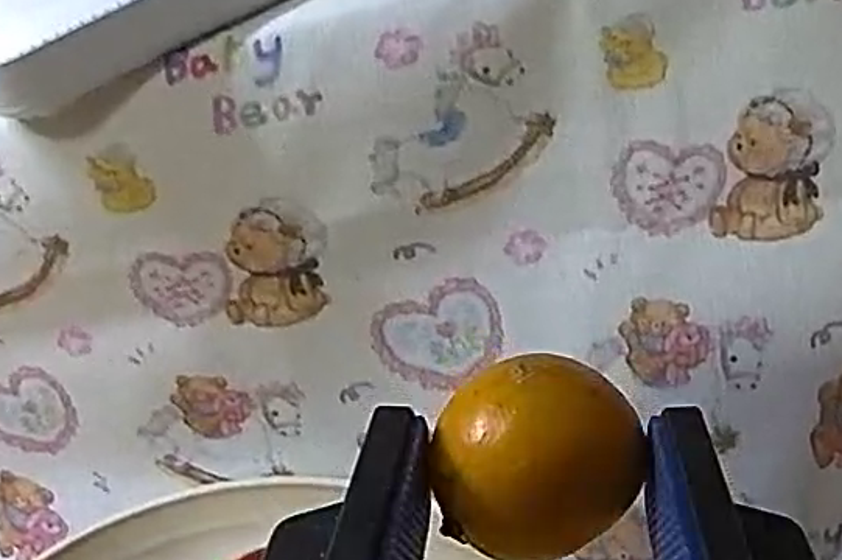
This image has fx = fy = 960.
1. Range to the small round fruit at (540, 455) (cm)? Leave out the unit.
11.3
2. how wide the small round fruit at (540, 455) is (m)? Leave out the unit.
0.027
